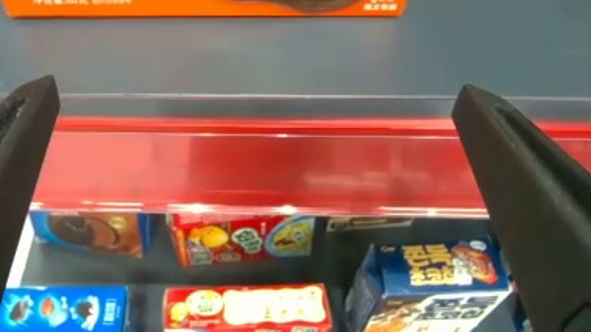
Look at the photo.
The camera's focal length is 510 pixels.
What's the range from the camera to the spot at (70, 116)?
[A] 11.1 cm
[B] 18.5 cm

B

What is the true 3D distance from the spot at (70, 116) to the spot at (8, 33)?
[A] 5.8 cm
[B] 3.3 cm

A

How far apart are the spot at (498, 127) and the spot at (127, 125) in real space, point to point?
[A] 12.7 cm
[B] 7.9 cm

A

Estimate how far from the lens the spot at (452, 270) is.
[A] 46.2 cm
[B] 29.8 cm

A

